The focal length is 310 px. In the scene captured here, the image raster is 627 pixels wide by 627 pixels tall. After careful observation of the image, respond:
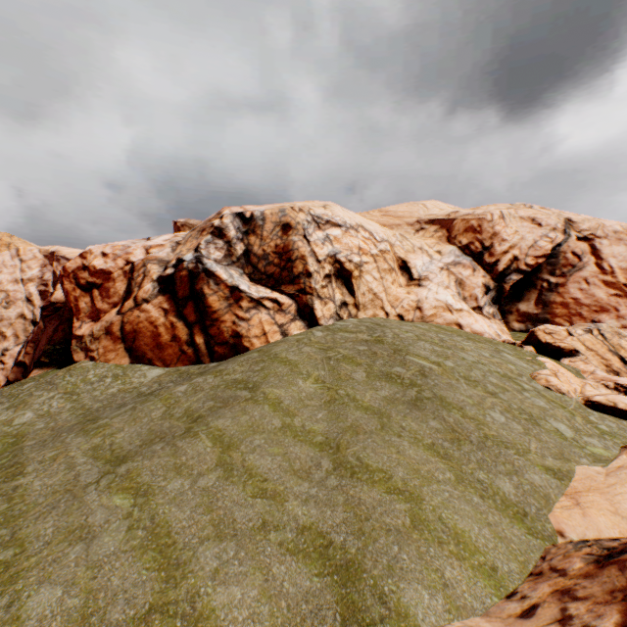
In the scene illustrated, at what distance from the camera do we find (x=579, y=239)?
1425 inches

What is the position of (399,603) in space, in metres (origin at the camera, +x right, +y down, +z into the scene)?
(1.87, 6.34, 6.84)

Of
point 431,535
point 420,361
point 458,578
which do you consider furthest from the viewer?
point 420,361

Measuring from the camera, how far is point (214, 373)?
63.3 feet

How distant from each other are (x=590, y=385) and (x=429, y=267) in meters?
18.5

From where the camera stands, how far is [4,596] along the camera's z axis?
744 cm

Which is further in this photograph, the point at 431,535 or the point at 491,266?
the point at 491,266

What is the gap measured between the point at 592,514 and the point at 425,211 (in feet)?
141

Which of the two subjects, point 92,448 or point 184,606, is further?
point 92,448

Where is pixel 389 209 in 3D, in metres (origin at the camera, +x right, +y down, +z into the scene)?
(11.93, -16.39, 49.25)

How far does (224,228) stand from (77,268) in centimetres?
1490

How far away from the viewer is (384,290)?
2972 centimetres

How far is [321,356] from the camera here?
2005 centimetres

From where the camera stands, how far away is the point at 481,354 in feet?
69.7

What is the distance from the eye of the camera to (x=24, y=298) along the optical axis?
2009 inches

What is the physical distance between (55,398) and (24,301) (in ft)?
136

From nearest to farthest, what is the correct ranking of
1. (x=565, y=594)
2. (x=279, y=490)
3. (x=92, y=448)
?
(x=565, y=594)
(x=279, y=490)
(x=92, y=448)

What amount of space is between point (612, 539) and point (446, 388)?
8.09 meters

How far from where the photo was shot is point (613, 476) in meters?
11.2

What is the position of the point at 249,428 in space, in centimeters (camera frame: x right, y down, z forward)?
(-272, 488, 1328)

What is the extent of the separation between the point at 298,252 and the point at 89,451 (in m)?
19.0

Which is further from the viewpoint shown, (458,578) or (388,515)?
(388,515)

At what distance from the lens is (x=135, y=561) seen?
805 centimetres
